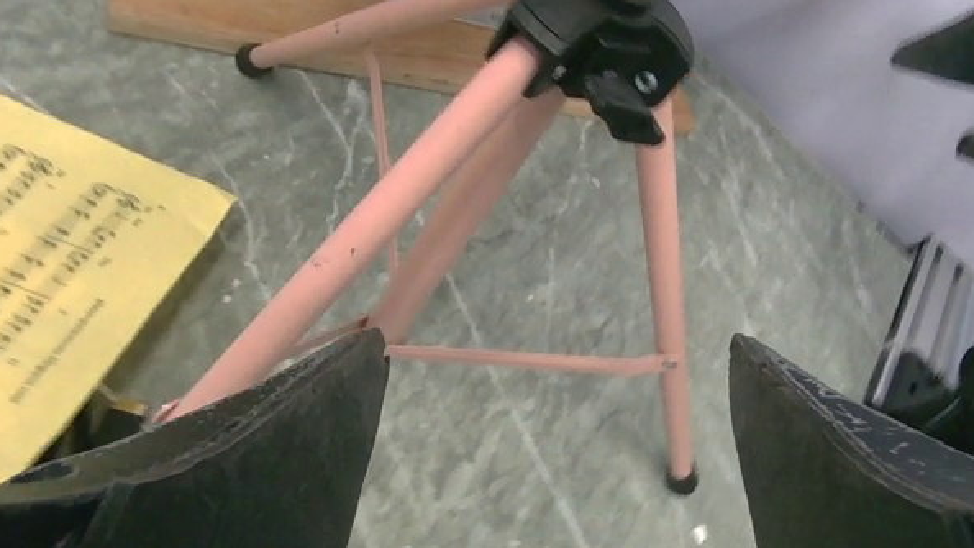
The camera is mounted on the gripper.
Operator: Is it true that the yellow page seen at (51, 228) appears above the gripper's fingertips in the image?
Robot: Yes.
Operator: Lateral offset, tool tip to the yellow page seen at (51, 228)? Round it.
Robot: For the yellow page seen at (51, 228): 9 in left.
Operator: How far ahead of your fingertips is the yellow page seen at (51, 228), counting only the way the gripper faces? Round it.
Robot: That'd be 5 in.
